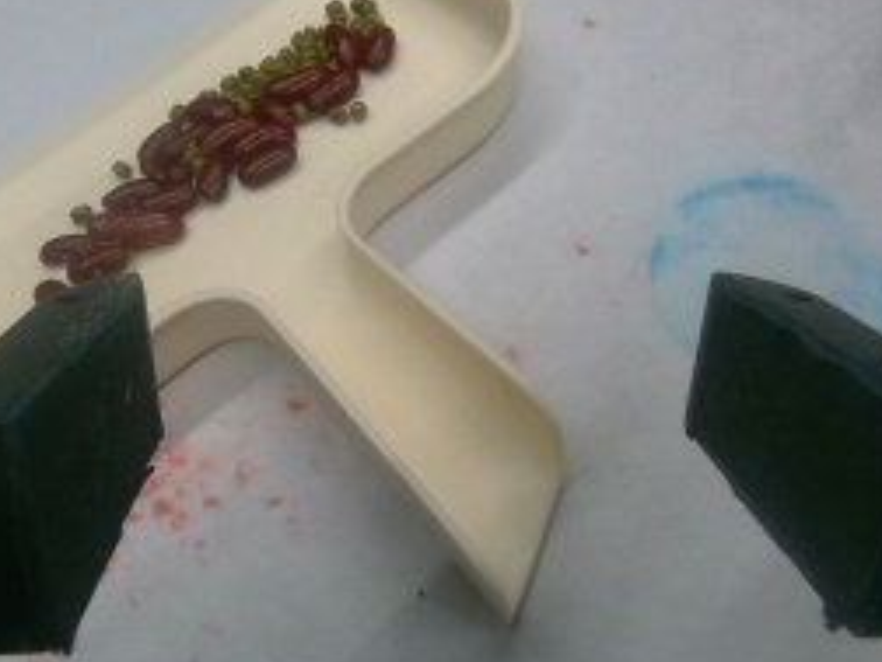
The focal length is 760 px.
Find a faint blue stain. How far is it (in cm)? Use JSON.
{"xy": [757, 225], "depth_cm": 15.8}
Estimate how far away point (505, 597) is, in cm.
13.1
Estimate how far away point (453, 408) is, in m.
0.152
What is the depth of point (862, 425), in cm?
7.6
